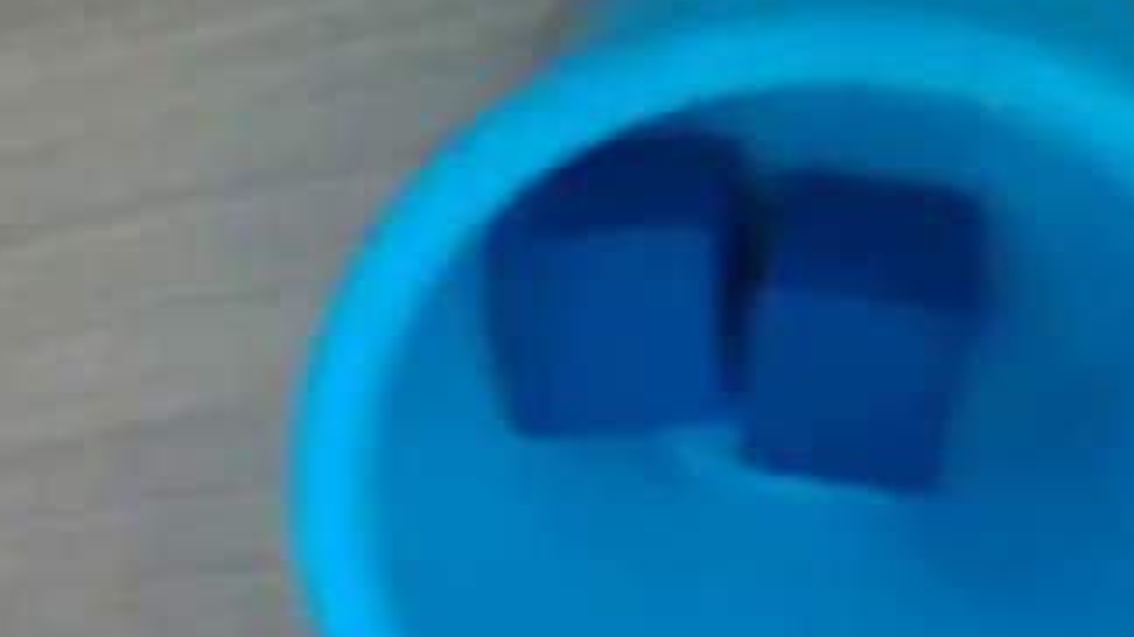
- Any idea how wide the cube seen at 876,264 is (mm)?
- 24 millimeters
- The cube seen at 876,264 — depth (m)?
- 0.240 meters
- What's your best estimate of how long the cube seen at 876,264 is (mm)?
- 35 millimeters
